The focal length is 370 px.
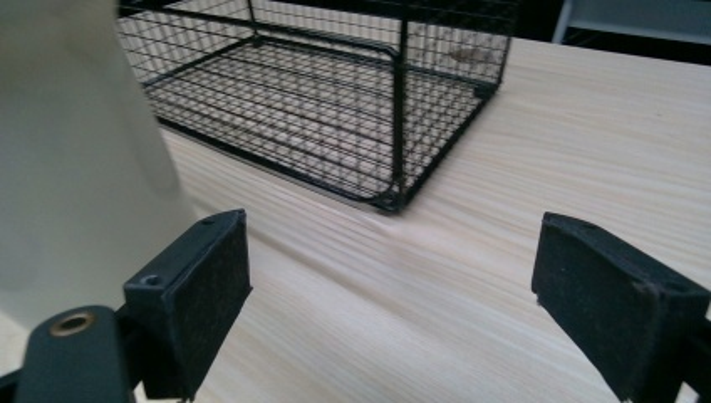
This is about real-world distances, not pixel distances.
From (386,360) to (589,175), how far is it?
19.3cm

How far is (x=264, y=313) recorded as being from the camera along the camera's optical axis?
7.23 inches

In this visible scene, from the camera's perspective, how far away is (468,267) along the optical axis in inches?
7.80

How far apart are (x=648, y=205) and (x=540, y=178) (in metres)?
0.063

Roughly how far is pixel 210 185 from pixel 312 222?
0.286ft

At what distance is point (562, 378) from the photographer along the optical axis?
0.153 m

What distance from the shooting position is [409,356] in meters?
0.164

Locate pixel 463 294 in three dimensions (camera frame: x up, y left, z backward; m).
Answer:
(-0.048, -0.056, -0.186)

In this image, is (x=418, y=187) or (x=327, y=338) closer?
(x=327, y=338)

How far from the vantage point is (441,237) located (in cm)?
21.5

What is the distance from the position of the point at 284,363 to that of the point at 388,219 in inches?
4.07

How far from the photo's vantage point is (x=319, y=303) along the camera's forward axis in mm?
187

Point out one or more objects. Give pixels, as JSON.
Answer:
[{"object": "wire basket", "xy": [336, 93]}, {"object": "tumbler", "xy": [76, 158]}]

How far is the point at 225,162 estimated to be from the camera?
28.1cm

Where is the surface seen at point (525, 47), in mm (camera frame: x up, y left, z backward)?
(179, -199, -423)

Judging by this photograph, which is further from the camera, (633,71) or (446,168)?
(633,71)

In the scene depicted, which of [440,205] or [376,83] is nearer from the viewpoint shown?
[440,205]

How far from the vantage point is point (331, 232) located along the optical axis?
222mm
